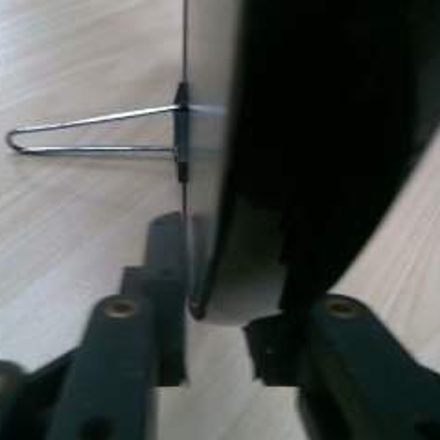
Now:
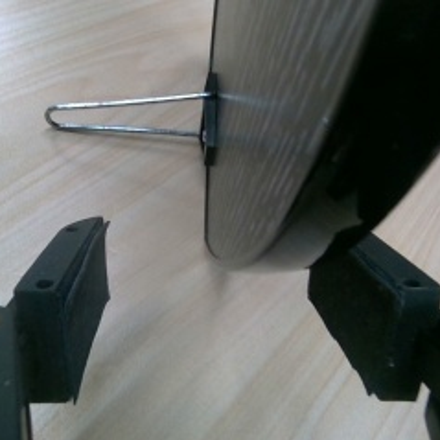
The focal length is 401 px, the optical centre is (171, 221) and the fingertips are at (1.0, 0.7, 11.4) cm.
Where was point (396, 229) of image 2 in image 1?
[391, 237]
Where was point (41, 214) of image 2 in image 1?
[4, 248]
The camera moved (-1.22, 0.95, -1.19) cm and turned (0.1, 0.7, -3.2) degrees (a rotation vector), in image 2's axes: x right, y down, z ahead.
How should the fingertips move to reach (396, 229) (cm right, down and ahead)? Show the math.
Match in image 1: (391, 237)
Lens distortion: small
Without the rotation = (391, 237) rotated by (-0.1, -0.7, 3.2) degrees = (383, 250)
Shift in y = 250 - 229 = 21 px
Pixels from centre = 250 - 221 = 29 px
Depth = (focal length · move down - pixels from centre · move ahead) / shift = (401 · 0.95 - 29 · (-1.19)) / 21 = (380.95 - (-34.51)) / 21 = 415.46 / 21 = 19.8 cm
Right of the camera = (x - centre x) · depth / focal length = (396 - 171) · 19.8 / 401 = 11.1 cm
Down from the camera = (y - centre y) · depth / focal length = (229 - 221) · 19.8 / 401 = 0.4 cm
Offset = (right, down, depth) - fingertips = (11.1, 0.4, 19.8) - (1.0, 0.7, 11.4) = (10.1, -0.3, 8.4) cm
Between the fingers? no
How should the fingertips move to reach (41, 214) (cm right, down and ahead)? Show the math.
Match in image 1: (4, 248)
Lens distortion: small
Without the rotation = (4, 248) rotated by (-0.1, -0.7, 3.2) degrees = (-3, 239)
Shift in x = -3 - 41 = -44 px
Pixels from centre = -3 - 171 = -174 px
Depth = (focal length · move right - pixels from centre · move ahead) / shift = (401 · (-1.22) - (-174) · (-1.19)) / (-44) = (-489.22 - 207.06) / (-44) = -696.28 / (-44) = 15.8 cm
Right of the camera = (x - centre x) · depth / focal length = (41 - 171) · 15.8 / 401 = -5.1 cm
Down from the camera = (y - centre y) · depth / focal length = (214 - 221) · 15.8 / 401 = -0.3 cm
Offset = (right, down, depth) - fingertips = (-5.1, -0.3, 15.8) - (1.0, 0.7, 11.4) = (-6.1, -1.0, 4.4) cm
Between the fingers? no
